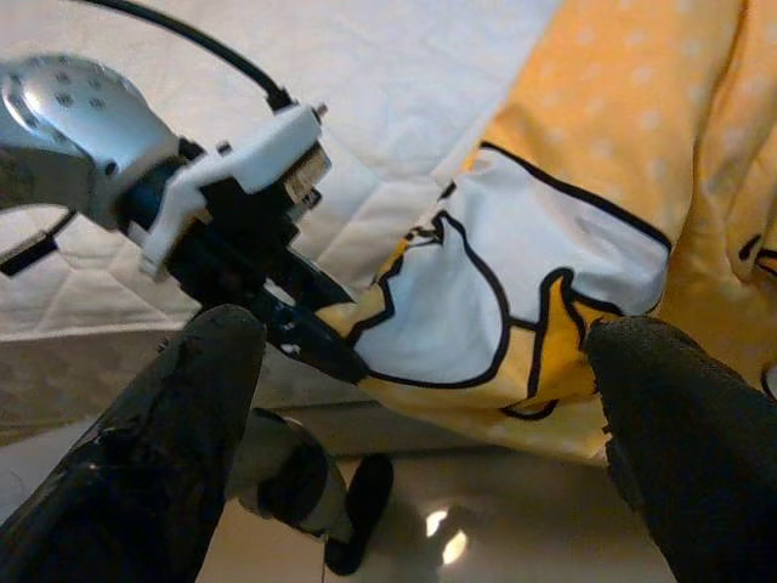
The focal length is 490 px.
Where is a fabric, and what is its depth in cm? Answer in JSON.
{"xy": [613, 197], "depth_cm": 26.5}
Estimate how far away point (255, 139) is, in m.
0.199
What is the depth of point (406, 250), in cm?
29.6
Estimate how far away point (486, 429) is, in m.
0.304
